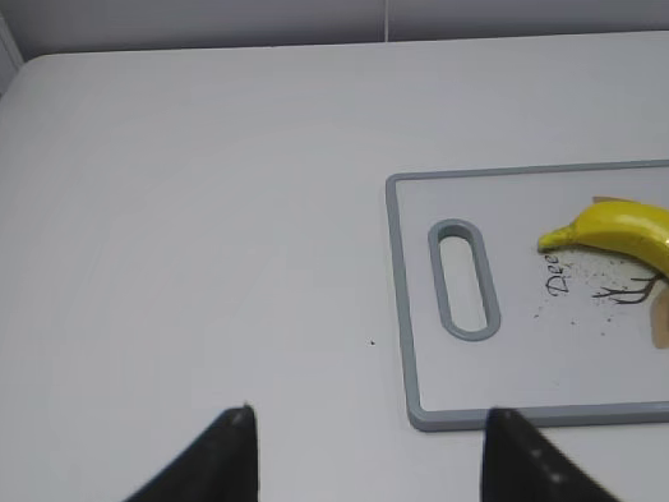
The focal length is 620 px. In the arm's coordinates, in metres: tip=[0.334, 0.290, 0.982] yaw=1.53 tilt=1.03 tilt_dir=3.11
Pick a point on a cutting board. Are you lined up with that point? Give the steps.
Cutting board: pixel (577, 337)
Spot straight below the gripper: below the picture
Gap right in the picture ~ 0.134 m
Gap up in the picture ~ 0.179 m
Picture right, in the arm's axes = (cos(yaw), sin(yaw)) = (cos(1.53), sin(1.53)) = (0.041, 0.999)
Picture up, in the arm's axes = (-sin(yaw), cos(yaw)) = (-0.999, 0.041)
Move = gap right * picture right + gap up * picture up = 0.134 * (0.041, 0.999) + 0.179 * (-0.999, 0.041) = (-0.173, 0.141) m
Goal = tip + move = (0.334, 0.290) + (-0.173, 0.141) = (0.161, 0.431) m
Distance to move = sqrt((-0.173)**2 + 0.141**2) = 0.223 m
Lined up (within 0.02 m)? 0.223 >= 0.02, so no
